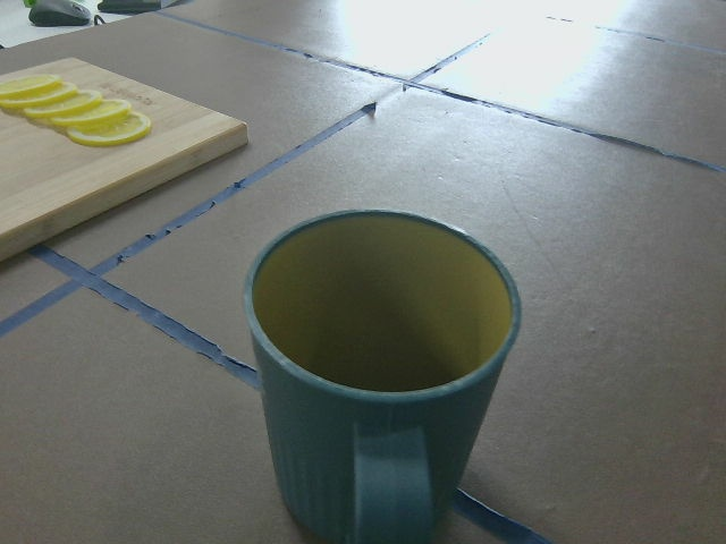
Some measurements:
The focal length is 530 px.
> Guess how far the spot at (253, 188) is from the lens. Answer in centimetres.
38.0 centimetres
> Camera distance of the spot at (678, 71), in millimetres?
651 millimetres
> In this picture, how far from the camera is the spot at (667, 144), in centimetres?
47.8 centimetres
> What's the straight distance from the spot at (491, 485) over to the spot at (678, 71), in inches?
25.5 inches
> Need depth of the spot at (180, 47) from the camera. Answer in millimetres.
612 millimetres
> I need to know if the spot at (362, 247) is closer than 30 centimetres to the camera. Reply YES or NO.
YES
